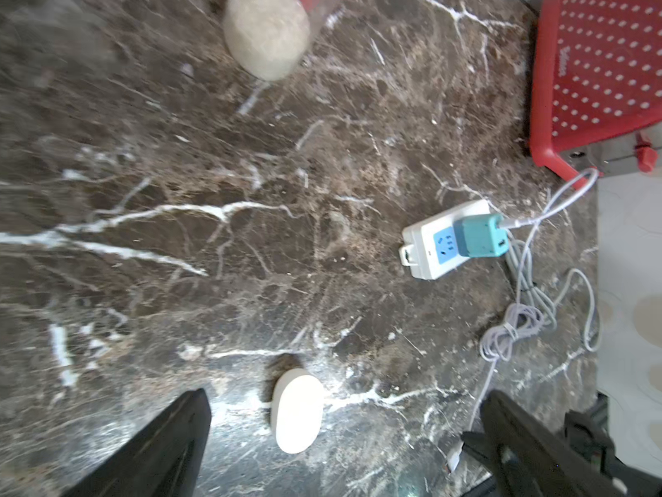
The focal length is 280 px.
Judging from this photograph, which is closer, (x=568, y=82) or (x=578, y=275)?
(x=568, y=82)

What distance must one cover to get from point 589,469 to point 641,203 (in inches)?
32.95

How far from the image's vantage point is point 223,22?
0.221 metres

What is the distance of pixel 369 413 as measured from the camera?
0.298 m

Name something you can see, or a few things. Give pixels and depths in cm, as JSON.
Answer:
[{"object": "teal adapter", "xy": [479, 237], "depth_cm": 29.1}, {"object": "power strip", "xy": [443, 241], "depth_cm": 31.0}, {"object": "red toaster", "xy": [619, 65], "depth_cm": 35.4}]

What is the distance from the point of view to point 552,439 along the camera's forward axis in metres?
0.068

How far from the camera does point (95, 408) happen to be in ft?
0.624

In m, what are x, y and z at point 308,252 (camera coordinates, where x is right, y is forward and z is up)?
(-0.021, 0.264, -0.003)

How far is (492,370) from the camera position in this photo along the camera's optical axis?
0.408 m

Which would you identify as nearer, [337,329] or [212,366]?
[212,366]

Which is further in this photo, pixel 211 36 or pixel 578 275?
pixel 578 275

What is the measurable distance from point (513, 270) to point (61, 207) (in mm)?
520

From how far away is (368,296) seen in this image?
11.72 inches

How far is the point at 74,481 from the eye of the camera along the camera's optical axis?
0.185m

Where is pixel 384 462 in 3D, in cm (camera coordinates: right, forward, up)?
(6.0, 30.7, -22.3)

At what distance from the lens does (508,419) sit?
0.078 meters

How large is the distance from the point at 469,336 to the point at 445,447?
0.447 ft

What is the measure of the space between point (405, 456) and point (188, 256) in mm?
315
